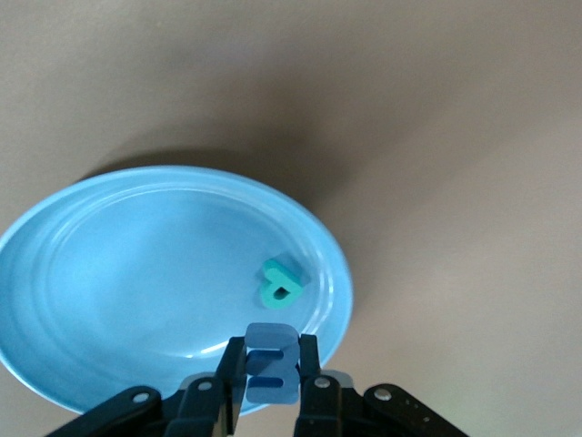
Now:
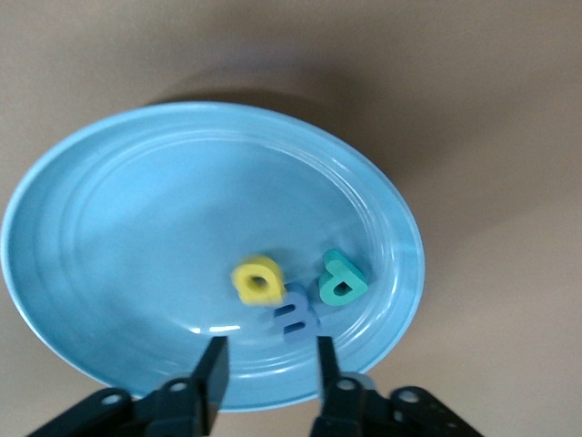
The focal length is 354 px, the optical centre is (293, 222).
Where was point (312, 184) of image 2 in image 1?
[239, 212]
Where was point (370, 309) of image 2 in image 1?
[315, 307]
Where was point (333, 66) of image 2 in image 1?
[233, 118]
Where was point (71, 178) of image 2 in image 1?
[33, 245]
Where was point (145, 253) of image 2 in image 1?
[110, 295]
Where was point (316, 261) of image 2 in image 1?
[256, 272]
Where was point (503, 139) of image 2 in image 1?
[388, 148]
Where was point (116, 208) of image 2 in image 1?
[78, 262]
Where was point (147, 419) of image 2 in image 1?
on the gripper
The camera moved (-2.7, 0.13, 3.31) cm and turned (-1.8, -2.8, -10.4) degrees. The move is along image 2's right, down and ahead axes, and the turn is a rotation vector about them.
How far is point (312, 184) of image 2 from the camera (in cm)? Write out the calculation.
Same point in image 1: (239, 212)
Lens distortion: small
Corrected for the turn = (239, 212) rotated by (1.8, 2.8, 10.4) degrees = (260, 193)
Parallax in x = 260 − 312 = -52 px
Pixels from centre = 260 − 293 = -33 px
Depth = (focal length × move right − pixels from centre × move ahead) ÷ parallax = (354 × (-2.7) − (-33) × 3.31) ÷ (-52) = (-955.8 − (-109.23)) ÷ (-52) = -846.57 ÷ (-52) = 16.3 cm
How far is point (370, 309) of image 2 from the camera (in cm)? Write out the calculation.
Same point in image 1: (315, 307)
Lens distortion: small
Corrected for the turn = (315, 307) rotated by (1.8, 2.8, 10.4) degrees = (317, 300)
Parallax in x = 317 − 370 = -53 px
Pixels from centre = 317 − 293 = 24 px
Depth = (focal length × move right − pixels from centre × move ahead) ÷ parallax = (354 × (-2.7) − 24 × 3.31) ÷ (-53) = (-955.8 − 79.44) ÷ (-53) = -1035.24 ÷ (-53) = 19.5 cm
